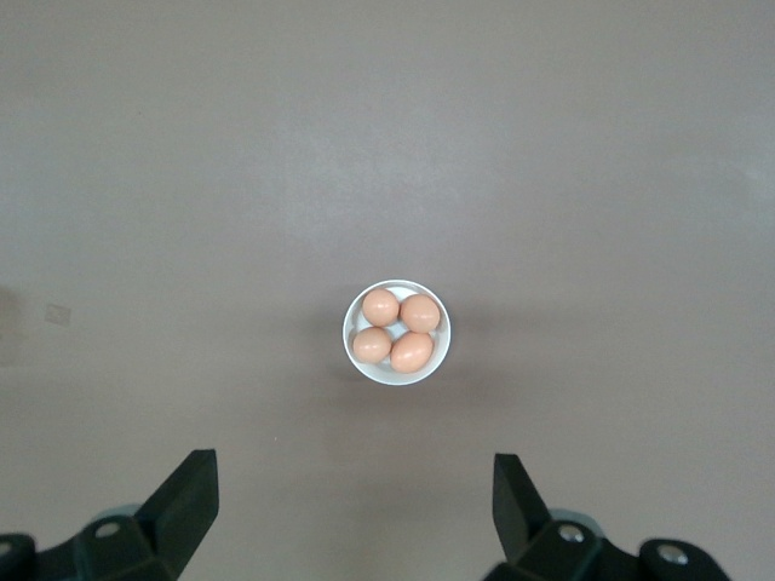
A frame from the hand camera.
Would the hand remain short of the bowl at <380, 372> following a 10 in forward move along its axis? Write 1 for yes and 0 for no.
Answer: 1
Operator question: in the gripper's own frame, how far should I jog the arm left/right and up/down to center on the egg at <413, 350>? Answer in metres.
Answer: 0.040 m right / 0.046 m down
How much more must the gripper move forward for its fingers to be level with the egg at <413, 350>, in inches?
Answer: Around 13.9 in
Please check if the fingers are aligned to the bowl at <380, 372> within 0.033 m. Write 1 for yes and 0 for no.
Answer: 0
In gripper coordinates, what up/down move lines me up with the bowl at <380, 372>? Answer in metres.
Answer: 0.074 m down
